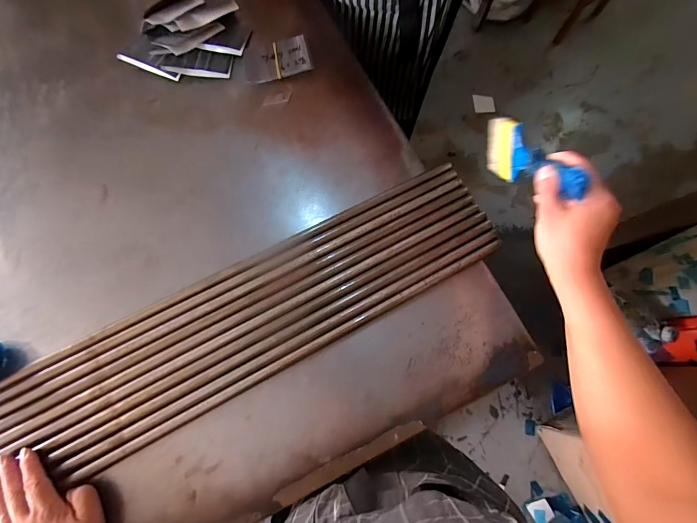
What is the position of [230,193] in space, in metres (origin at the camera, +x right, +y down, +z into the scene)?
(-0.177, -0.101, 0.515)

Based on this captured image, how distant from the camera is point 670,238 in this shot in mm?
1030

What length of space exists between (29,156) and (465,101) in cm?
165.2

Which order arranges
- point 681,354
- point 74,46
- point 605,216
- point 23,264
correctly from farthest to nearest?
point 681,354 > point 74,46 > point 23,264 > point 605,216

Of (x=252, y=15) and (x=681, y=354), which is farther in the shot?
(x=681, y=354)

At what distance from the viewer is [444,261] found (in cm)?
48.5

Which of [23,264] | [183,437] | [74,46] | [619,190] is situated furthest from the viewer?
[619,190]

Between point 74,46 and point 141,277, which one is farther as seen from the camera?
point 74,46

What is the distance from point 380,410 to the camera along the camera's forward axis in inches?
17.44

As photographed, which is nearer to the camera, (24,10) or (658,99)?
(24,10)

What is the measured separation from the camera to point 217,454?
0.424m

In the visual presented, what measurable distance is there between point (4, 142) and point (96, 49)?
21.3cm

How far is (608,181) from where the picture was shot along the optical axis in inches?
57.29

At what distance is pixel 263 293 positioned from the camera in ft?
1.529

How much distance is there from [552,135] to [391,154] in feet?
4.731

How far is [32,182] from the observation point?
0.514m

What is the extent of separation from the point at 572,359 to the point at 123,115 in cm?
70.7

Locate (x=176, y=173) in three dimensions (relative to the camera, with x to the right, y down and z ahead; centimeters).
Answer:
(-26.5, -13.5, 53.0)

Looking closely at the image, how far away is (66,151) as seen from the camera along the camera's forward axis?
53.6 cm

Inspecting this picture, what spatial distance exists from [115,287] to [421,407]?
0.447m

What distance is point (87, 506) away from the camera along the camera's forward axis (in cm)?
38.5

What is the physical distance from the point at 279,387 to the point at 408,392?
169mm

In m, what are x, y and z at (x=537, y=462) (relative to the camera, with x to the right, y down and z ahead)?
(0.646, 0.686, 1.172)
